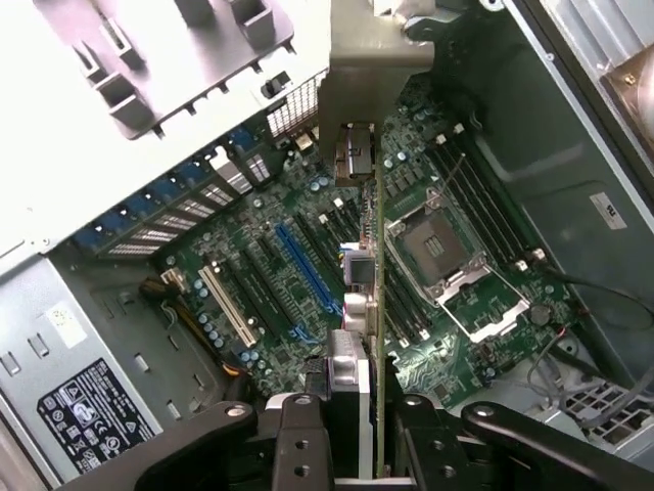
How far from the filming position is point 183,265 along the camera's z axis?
15.31 inches

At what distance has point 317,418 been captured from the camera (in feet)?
0.319

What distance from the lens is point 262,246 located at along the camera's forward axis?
1.252 feet

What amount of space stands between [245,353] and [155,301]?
0.096 metres

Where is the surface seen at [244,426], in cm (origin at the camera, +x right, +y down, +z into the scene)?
(-1.9, 4.2, 9.6)

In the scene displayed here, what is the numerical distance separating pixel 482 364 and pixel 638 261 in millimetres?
166

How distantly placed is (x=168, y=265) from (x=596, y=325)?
1.401 ft

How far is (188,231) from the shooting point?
0.388 m

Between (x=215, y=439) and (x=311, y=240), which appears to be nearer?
(x=215, y=439)

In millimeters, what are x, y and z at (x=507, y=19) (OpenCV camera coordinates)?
(117, -149, 256)

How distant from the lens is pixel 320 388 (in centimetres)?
12.4

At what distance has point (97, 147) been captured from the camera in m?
0.408

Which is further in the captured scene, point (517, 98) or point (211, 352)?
point (211, 352)

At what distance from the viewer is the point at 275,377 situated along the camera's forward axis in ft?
1.275

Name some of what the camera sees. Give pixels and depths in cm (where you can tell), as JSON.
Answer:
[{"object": "open CPU socket", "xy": [441, 251], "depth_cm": 39.6}, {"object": "motherboard", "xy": [296, 297], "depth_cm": 39.2}, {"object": "gpu", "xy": [376, 297]}]

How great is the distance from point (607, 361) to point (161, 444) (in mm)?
464

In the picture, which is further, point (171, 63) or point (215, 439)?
point (171, 63)

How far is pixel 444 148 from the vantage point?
0.395 m
